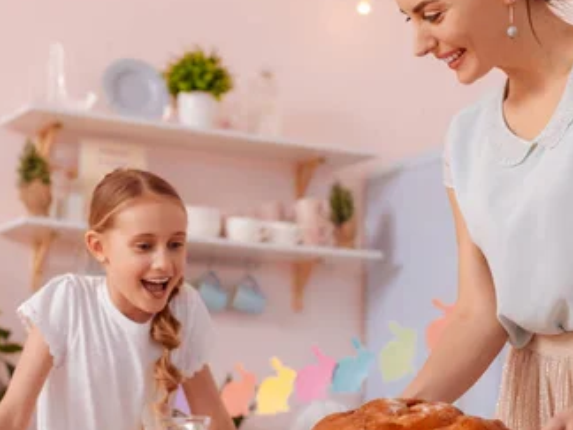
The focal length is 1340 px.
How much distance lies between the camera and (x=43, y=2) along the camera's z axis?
12.5 ft

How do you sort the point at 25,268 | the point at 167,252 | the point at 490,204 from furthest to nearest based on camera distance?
the point at 25,268 > the point at 167,252 > the point at 490,204

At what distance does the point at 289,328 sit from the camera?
4.04 meters

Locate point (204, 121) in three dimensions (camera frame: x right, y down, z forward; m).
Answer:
(-0.23, -0.26, 3.74)

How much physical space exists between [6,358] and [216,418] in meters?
1.59

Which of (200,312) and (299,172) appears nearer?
(200,312)

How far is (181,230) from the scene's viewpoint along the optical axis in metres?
2.07

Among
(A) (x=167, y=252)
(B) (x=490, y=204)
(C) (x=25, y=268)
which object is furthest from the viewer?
(C) (x=25, y=268)

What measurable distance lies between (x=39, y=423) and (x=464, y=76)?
88cm

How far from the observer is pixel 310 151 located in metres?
3.95

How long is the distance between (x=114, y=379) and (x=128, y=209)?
26cm

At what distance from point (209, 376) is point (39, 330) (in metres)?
0.33

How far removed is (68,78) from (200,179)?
1.61 ft

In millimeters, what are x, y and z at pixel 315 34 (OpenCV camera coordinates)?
(91, -566, 4205)

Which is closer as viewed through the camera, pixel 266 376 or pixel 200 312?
pixel 200 312

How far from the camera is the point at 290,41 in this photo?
4.16 meters

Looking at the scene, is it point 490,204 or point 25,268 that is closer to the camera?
point 490,204

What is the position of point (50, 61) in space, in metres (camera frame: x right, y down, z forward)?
(-0.64, -0.42, 3.64)

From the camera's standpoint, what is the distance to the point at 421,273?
3941 mm

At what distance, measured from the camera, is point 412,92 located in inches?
170

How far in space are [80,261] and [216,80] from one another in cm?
63

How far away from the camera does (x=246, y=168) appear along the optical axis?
4043 millimetres

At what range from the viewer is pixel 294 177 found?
4124 mm
